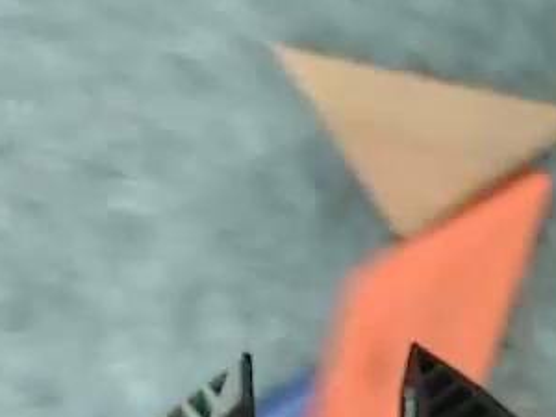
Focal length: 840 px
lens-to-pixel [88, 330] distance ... 13.6 cm.
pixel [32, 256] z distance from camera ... 13.4 cm.
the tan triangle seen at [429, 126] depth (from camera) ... 12.7 cm.
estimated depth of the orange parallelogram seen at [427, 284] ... 12.7 cm.
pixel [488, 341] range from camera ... 13.4 cm.
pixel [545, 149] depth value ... 13.1 cm.
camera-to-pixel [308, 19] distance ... 12.8 cm.
